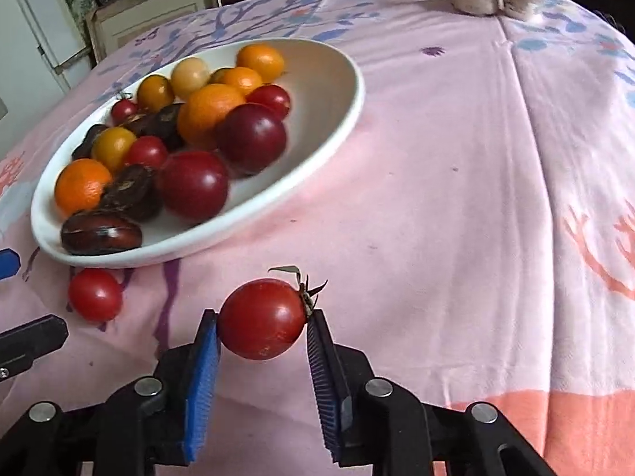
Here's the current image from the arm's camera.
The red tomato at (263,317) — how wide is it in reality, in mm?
26 millimetres.
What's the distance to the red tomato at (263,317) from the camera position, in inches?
4.3 inches.
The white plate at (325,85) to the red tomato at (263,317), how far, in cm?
18.7 centimetres.
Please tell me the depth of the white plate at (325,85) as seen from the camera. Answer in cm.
23.7 centimetres.
